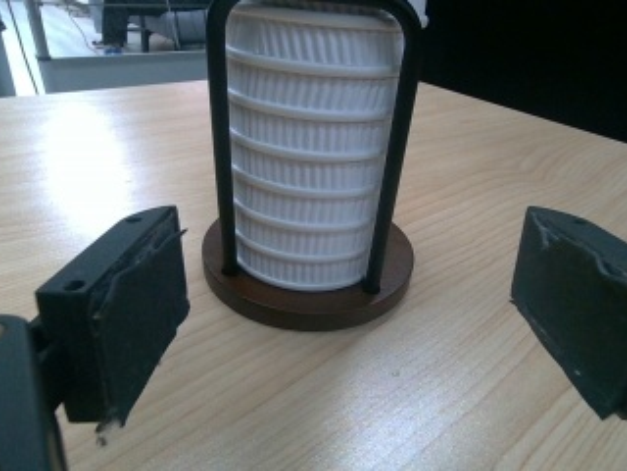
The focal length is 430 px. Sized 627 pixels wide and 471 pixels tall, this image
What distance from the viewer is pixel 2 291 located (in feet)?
0.63

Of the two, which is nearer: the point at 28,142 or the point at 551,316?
the point at 551,316

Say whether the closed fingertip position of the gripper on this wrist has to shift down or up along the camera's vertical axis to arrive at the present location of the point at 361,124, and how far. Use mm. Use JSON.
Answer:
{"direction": "up", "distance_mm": 35}

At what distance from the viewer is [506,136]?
0.43 metres

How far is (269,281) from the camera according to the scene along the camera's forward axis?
188mm

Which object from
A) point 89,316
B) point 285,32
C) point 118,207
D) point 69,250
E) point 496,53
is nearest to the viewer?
point 89,316

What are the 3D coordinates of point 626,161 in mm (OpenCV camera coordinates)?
(294, -69, 390)

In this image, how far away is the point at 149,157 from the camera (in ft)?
1.06

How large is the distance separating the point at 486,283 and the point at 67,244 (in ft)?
0.72

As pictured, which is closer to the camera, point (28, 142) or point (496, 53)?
point (28, 142)

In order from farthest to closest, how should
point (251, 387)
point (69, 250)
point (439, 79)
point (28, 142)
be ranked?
1. point (439, 79)
2. point (28, 142)
3. point (69, 250)
4. point (251, 387)

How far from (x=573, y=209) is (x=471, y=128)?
0.572 feet

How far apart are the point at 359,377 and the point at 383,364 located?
1.3 centimetres

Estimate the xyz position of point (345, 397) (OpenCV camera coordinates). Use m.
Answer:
(0.012, 0.059, 0.154)

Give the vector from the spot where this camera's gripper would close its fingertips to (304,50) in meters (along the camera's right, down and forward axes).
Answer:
(-0.010, -0.055, 0.028)

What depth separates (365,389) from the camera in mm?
158

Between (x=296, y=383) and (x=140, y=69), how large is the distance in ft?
5.86

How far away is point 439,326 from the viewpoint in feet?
0.62

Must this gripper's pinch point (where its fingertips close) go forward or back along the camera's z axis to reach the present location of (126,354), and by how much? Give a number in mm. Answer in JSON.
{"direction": "back", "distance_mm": 30}

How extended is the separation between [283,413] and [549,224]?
0.11 m

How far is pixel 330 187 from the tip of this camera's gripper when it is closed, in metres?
0.06

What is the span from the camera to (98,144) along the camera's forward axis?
1.113 ft

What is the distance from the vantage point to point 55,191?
0.885 ft

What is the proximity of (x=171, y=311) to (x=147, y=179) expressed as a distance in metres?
0.22

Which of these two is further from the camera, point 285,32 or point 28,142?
point 28,142

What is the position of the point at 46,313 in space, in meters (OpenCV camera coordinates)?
(-0.043, 0.013, 0.069)

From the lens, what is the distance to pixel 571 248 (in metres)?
0.08
